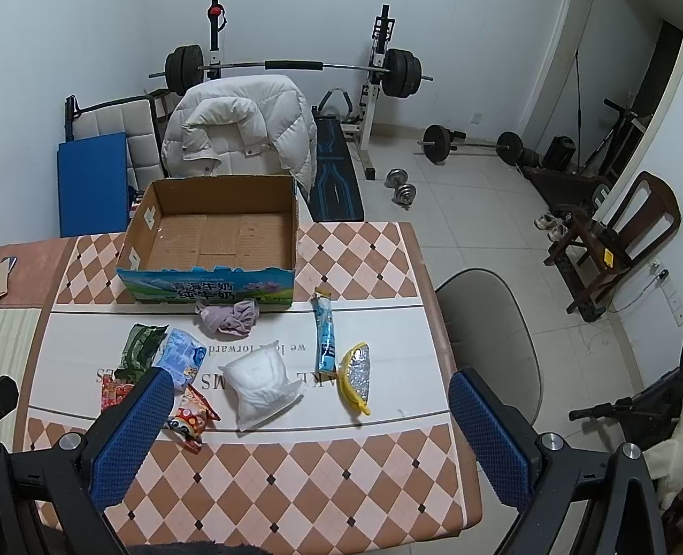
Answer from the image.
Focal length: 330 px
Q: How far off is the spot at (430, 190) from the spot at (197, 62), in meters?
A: 1.63
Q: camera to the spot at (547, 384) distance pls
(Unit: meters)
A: 1.33
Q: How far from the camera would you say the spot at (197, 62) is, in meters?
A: 1.42
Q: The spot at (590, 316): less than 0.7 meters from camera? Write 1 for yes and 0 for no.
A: 0
